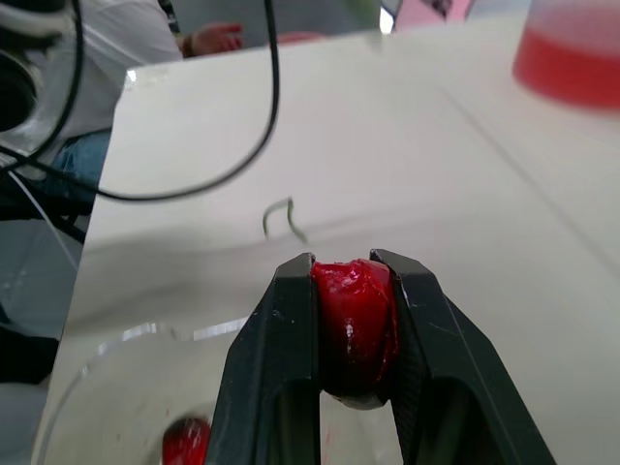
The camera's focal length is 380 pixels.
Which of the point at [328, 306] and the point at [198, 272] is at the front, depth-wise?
The point at [328, 306] is in front.

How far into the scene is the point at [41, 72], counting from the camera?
Depth: 231 mm.

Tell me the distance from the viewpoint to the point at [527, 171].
Depth: 348 mm.

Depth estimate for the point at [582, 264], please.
Looks like 273 mm.

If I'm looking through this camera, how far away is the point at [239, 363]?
61 mm from the camera.

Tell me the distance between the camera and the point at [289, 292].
Roughly 70 mm from the viewpoint.

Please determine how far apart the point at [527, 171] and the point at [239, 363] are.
Close to 364 mm.

